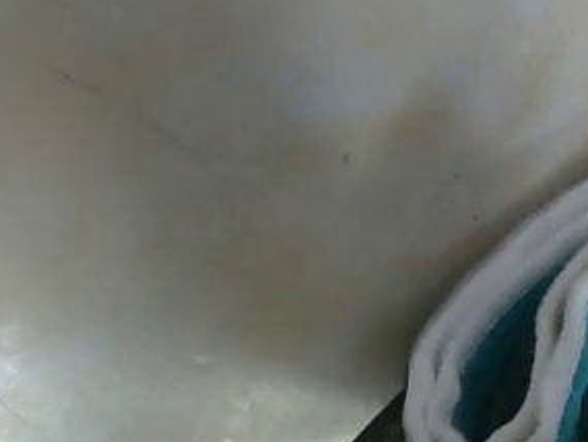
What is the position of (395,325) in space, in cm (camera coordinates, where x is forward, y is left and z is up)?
(13.2, -1.5, -1.5)

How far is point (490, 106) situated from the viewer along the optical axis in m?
0.111

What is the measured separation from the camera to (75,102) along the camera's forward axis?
0.092m

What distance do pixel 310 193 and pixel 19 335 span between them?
1.41 inches

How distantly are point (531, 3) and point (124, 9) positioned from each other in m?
0.046

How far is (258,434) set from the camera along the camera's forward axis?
13.7 centimetres

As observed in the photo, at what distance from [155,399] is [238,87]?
4.7cm

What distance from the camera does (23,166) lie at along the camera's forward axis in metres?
0.094

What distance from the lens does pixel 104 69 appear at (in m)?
0.090

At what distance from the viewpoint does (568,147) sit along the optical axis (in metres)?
0.122

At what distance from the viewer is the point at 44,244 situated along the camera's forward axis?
101 mm

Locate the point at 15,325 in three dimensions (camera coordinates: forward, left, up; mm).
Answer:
(106, 29, -12)

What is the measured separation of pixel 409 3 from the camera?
0.320 ft

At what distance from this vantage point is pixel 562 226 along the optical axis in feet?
0.408

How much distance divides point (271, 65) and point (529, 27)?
0.032 metres

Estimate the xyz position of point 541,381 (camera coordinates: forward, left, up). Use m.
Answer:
(0.121, -0.035, -0.022)
